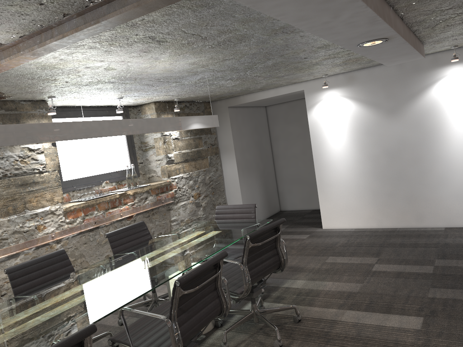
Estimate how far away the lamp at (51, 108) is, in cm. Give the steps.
Endpoints: (51, 95), (51, 115)
Real size ≈ 18.8 cm
Apparent size = 115 - 95 = 20 px
Focal length ≈ 400 px
Depth = focal length × real size / apparent size = 400 × 18.8 / 20 = 376.0 cm
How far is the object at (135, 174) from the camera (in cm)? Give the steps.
Endpoints: (132, 163), (136, 187)
Real size ≈ 30.3 cm
Apparent size = √((136 - 132)² + (187 - 163)²) = 24 px
Depth = focal length × real size / apparent size = 400 × 30.3 / 24 = 505.0 cm
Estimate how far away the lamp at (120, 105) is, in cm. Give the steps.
Endpoints: (120, 97), (120, 113)
Real size ≈ 17.9 cm
Apparent size = 113 - 97 = 16 px
Depth = focal length × real size / apparent size = 400 × 17.9 / 16 = 447.5 cm
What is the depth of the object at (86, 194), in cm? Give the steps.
Endpoints: (76, 195), (95, 191)
Real size ≈ 21.6 cm
Apparent size = √((95 - 76)² + (195 - 191)²) = 19 px
Depth = focal length × real size / apparent size = 400 × 21.6 / 19 = 454.7 cm
